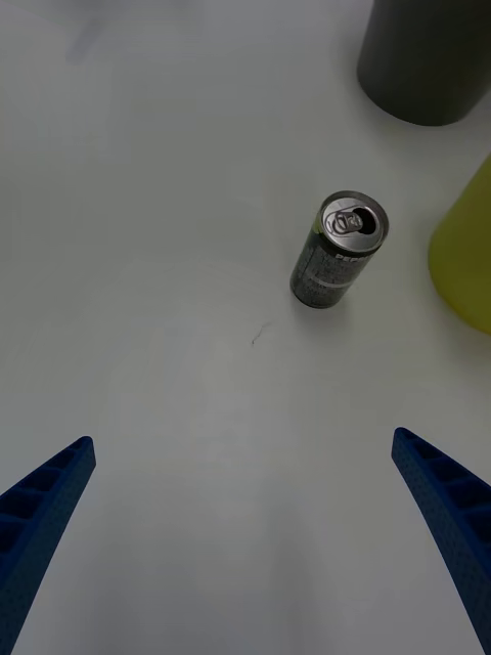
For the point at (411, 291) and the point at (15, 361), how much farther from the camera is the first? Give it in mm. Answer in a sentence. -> That's about 70 mm.
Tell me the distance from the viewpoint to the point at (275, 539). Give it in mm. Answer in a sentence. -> The camera is 296 mm from the point at (275, 539).
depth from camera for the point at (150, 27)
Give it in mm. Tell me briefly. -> 477 mm.
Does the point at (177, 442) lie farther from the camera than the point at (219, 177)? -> No.
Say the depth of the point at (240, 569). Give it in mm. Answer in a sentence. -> It's roughly 286 mm from the lens.
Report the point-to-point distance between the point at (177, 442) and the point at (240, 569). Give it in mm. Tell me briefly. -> Around 101 mm, point to point.
